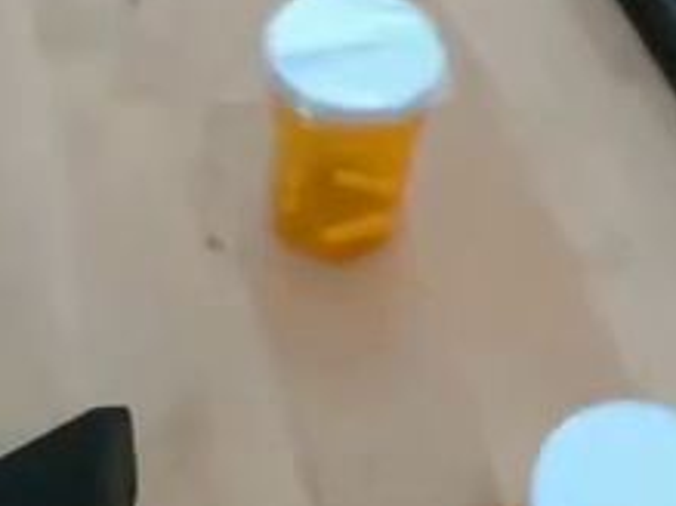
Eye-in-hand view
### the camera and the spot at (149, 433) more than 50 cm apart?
nope

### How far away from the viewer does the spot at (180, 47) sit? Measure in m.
0.340 m

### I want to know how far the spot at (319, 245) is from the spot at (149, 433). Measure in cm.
7.3 cm

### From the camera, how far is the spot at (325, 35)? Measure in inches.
9.9 in

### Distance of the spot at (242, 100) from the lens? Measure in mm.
327 mm

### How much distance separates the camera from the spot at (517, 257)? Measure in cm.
29.9 cm

